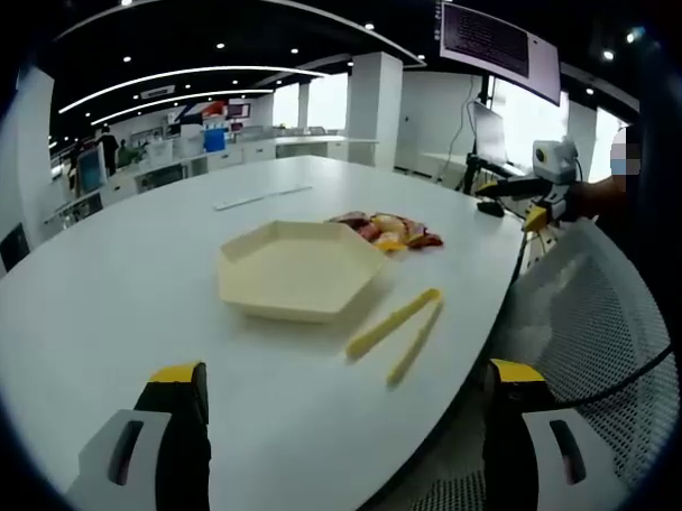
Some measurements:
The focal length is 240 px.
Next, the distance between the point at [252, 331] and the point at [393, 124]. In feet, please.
15.9 feet.
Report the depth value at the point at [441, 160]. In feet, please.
6.7 feet.
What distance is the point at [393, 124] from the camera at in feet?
13.5 feet.
